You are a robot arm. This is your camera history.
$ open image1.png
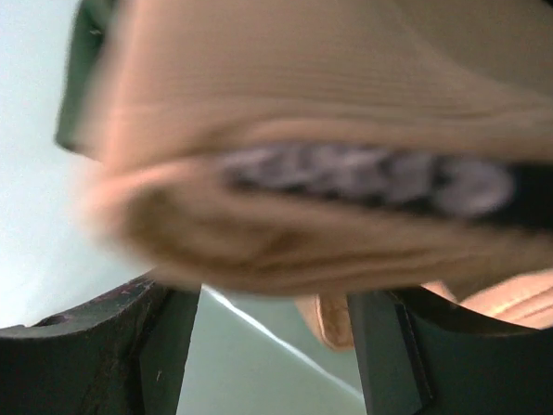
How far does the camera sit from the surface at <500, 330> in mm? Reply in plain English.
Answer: I'd estimate 66 mm.
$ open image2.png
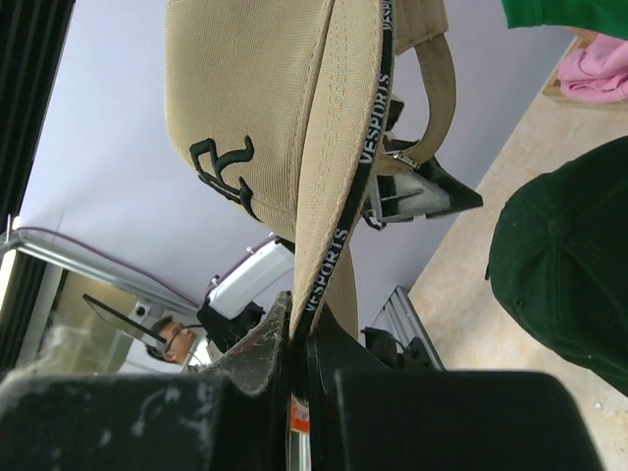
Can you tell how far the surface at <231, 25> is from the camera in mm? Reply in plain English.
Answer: That's 167 mm.
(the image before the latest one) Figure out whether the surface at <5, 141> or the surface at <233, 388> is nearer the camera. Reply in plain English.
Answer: The surface at <233, 388> is in front.
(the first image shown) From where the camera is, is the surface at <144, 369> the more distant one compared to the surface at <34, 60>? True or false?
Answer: False
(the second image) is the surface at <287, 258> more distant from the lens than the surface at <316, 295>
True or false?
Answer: True
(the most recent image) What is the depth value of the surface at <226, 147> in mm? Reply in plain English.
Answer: Maybe 174 mm.
